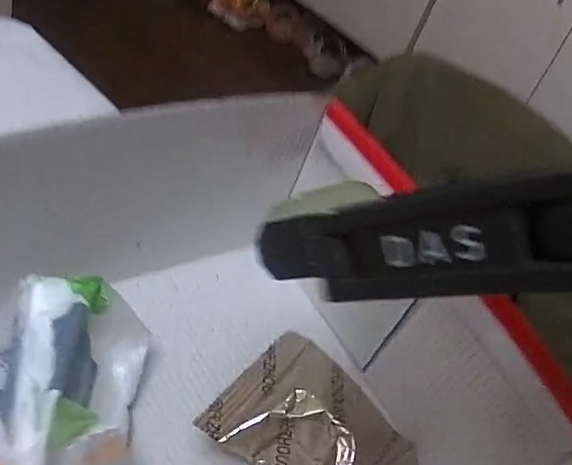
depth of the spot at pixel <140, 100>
177.8 cm
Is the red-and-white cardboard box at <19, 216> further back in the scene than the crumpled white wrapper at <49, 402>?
Yes
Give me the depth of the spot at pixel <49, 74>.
44.7 cm
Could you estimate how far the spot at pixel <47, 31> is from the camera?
191.8 cm
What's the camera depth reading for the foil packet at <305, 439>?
25.7 cm
